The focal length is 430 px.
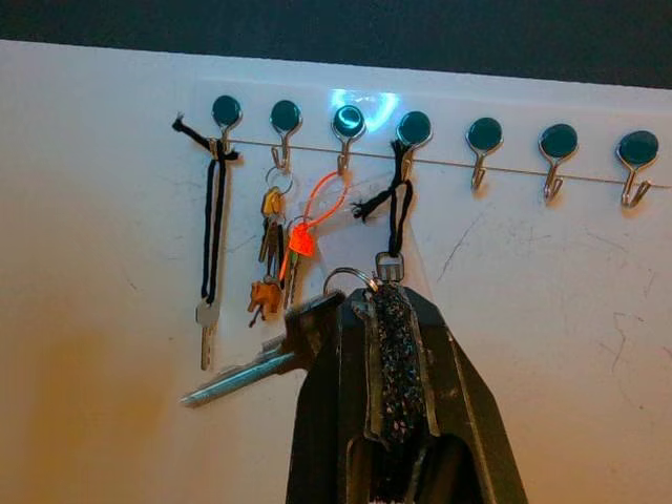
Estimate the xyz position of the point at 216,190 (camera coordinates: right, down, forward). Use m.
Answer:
(-0.079, -0.038, 0.283)

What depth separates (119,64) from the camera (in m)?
0.294

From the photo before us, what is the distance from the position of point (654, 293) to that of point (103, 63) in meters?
0.378

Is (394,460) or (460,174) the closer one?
(394,460)

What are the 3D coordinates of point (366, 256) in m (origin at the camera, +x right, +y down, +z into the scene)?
(0.019, 0.006, 0.263)

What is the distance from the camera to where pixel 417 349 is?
0.081 metres

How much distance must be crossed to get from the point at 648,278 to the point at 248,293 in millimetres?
239

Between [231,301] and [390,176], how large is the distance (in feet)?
0.444

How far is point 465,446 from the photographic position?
0.066m

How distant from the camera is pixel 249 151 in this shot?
0.277m

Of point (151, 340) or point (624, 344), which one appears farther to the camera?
point (151, 340)

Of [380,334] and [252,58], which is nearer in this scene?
[380,334]

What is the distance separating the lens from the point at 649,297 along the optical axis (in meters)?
0.236

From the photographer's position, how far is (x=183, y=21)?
0.282 metres

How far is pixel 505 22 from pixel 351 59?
0.294 feet

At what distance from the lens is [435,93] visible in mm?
250

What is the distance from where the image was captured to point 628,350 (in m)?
0.241

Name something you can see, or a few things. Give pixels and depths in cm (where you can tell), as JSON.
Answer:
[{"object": "silver key", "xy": [236, 379]}, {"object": "key ring", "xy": [348, 279]}, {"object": "corded key", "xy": [396, 209], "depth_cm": 25.6}]
